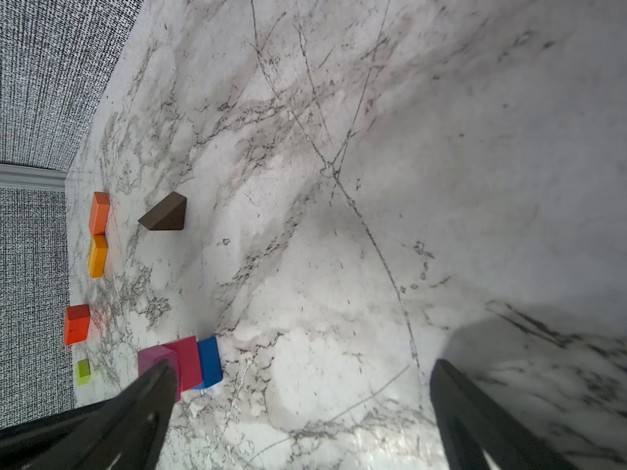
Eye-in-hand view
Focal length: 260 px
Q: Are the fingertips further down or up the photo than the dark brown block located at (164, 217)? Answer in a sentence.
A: The fingertips are further down in the photo.
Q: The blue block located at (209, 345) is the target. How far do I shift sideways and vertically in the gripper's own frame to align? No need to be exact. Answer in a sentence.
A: To line the gripper up with the blue block located at (209, 345) in its own frame, it should move 0.07 m left and 0.07 m down.
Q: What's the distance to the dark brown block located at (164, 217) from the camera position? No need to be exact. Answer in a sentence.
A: The camera sees the dark brown block located at (164, 217) at a depth of 0.22 m.
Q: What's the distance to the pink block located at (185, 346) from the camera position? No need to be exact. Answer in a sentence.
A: The camera sees the pink block located at (185, 346) at a depth of 0.18 m.
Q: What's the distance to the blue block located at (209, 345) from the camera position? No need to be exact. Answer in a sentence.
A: The camera sees the blue block located at (209, 345) at a depth of 0.19 m.
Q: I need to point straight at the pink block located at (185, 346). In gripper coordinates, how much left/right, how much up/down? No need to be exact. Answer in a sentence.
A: To center the pink block located at (185, 346) on the tool axis, the gripper moves 0.08 m left and 0.06 m down.
